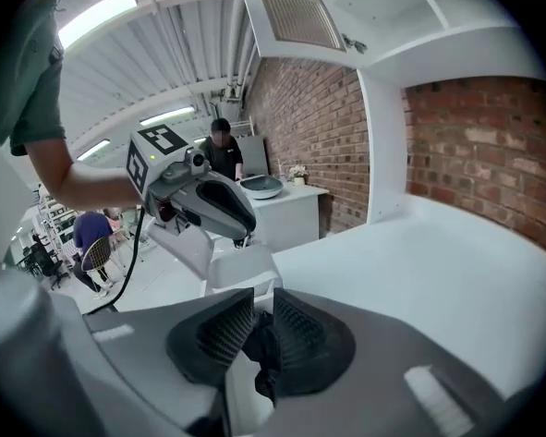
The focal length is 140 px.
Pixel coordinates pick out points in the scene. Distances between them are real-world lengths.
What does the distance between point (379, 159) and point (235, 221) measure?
0.51 meters

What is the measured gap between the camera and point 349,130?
763mm

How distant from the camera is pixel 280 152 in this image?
6.486ft

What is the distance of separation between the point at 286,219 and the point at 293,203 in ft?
0.44

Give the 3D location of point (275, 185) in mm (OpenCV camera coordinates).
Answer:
(26, -308, 1275)

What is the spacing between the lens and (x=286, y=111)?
140.8cm

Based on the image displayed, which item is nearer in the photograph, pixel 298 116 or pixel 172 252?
pixel 172 252

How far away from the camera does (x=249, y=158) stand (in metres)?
2.42

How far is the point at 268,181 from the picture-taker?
4.707 feet

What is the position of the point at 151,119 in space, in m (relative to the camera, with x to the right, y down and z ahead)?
(-2.713, -2.278, 2.151)

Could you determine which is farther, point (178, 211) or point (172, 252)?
point (172, 252)

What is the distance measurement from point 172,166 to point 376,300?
42.3 cm

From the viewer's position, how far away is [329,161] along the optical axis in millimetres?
1056

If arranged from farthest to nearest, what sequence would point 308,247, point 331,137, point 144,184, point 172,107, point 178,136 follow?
point 172,107 → point 331,137 → point 308,247 → point 178,136 → point 144,184

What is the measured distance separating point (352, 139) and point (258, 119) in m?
2.37

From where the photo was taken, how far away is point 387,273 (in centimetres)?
27.3

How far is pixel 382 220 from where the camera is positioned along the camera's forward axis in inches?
19.08

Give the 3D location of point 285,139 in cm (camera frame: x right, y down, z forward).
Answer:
(17.3, -102.4, 167.2)

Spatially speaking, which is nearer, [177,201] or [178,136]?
[177,201]

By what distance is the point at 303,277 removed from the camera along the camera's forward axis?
32.2 cm

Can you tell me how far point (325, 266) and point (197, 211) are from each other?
0.33m

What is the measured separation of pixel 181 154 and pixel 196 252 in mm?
593

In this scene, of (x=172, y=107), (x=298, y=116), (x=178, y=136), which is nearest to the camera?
(x=178, y=136)
